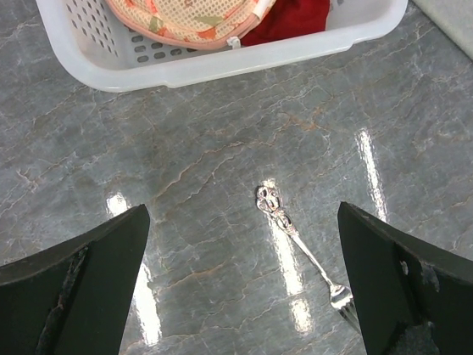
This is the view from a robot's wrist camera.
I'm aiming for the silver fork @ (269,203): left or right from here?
Pretty sure it's right.
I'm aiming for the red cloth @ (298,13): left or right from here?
Pretty sure it's right.
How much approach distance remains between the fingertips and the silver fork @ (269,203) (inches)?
Approximately 4.4 in.
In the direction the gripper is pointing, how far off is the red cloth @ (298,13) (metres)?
Roughly 0.218 m.
